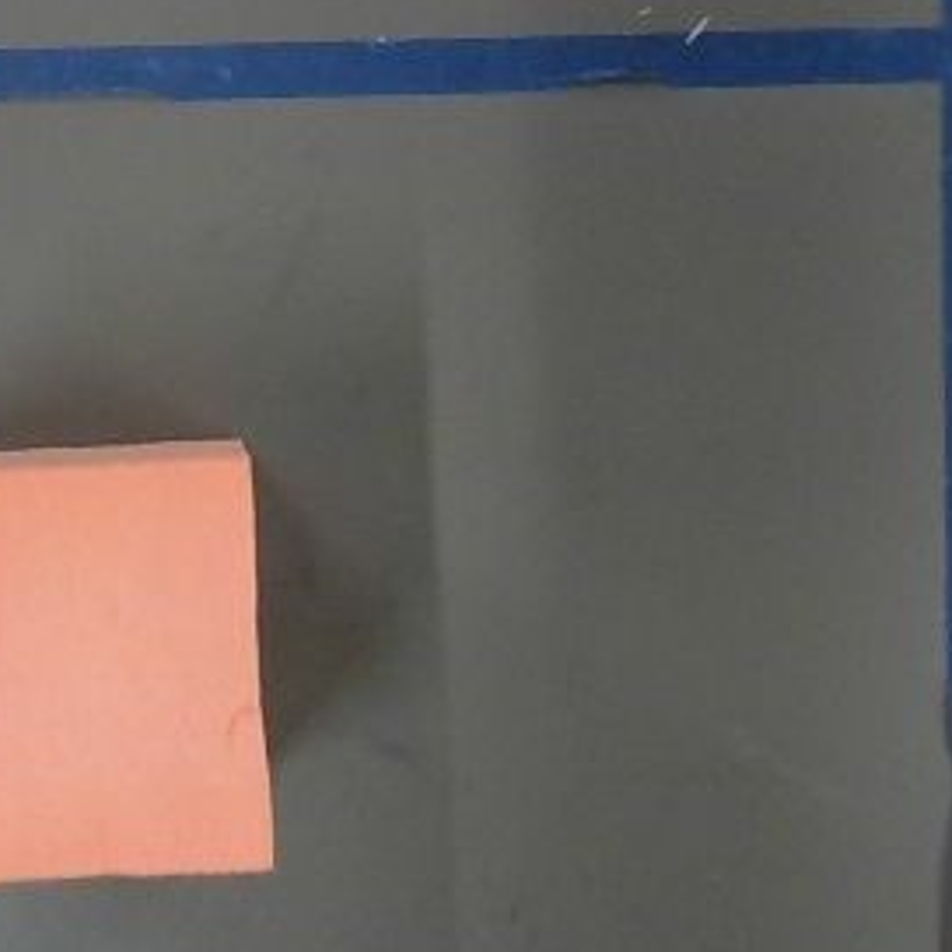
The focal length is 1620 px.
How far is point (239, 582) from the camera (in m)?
0.237
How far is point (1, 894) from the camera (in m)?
0.297
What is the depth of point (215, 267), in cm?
28.8
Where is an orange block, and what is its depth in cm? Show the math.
Pixel: (57, 596)
Edges: (48, 453), (71, 876)
Span in pixels = √((71 - 48)² + (876 - 453)²) = 424 px
Actual span ≈ 6.4 cm
Distance from the camera = focal length · actual span / span in pixels = 1620 · 6.4 / 424 = 24.5 cm
